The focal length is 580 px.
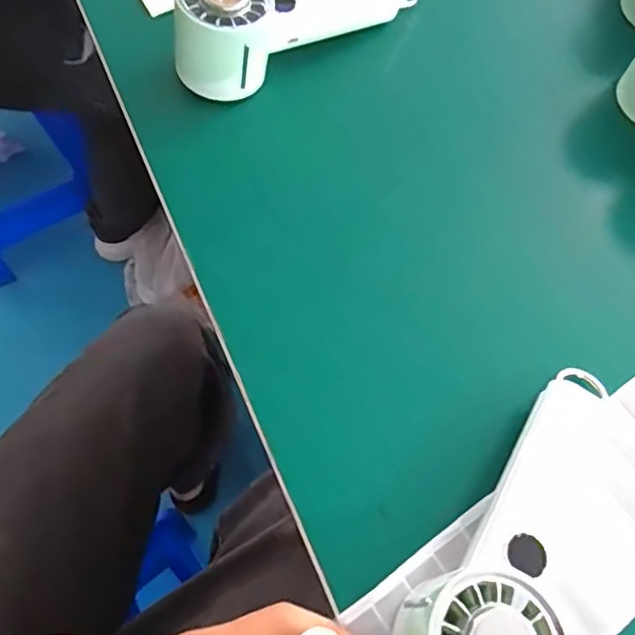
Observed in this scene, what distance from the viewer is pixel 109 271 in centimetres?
116.3

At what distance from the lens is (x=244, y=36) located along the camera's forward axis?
0.361 m

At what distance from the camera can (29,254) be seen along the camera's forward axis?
1122 mm

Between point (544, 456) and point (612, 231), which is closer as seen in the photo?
point (544, 456)

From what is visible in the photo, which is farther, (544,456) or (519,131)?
(519,131)

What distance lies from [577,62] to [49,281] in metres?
1.039

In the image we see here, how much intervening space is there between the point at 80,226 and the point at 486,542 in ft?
3.326

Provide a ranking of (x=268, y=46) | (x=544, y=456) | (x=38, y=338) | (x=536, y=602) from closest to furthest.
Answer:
(x=536, y=602)
(x=544, y=456)
(x=268, y=46)
(x=38, y=338)

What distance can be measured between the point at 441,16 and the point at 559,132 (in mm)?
127

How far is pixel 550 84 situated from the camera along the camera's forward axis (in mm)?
441

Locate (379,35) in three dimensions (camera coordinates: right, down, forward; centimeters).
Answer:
(4.6, -21.1, 42.5)

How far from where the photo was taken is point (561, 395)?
333 mm

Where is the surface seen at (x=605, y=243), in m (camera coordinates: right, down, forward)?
(0.210, -0.054, 0.420)

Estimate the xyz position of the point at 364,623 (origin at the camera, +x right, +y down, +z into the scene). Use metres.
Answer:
(0.024, 0.156, 0.300)

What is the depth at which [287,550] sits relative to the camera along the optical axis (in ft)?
1.343

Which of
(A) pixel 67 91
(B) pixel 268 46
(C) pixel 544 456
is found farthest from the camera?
(A) pixel 67 91

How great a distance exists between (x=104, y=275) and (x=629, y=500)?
3.446 ft

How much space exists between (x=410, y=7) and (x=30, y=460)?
482 millimetres

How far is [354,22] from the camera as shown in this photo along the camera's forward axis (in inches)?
16.42

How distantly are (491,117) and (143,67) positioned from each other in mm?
263

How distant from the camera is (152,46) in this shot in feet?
1.389

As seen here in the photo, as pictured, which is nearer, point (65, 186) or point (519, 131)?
point (519, 131)

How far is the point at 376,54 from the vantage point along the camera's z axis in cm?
42.4
